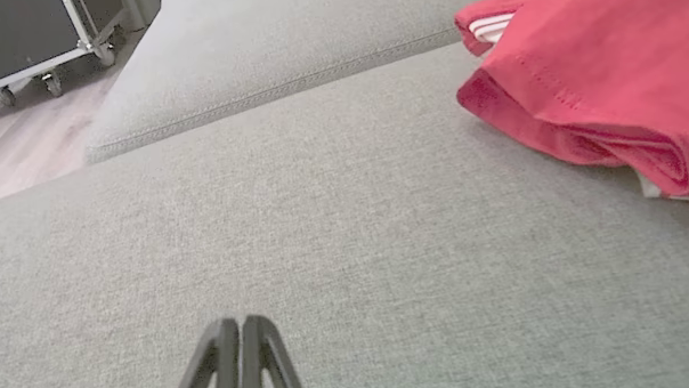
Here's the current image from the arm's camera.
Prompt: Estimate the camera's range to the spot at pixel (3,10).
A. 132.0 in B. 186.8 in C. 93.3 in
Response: C.

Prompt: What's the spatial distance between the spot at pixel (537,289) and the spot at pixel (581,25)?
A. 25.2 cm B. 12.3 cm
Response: B.

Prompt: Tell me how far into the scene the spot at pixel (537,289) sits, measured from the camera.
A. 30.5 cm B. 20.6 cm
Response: B.

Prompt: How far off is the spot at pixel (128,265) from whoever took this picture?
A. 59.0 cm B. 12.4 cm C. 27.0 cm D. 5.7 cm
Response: C.

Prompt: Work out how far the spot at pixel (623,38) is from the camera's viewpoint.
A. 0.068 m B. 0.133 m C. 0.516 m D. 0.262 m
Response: D.

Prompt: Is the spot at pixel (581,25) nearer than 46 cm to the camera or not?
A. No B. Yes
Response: B.

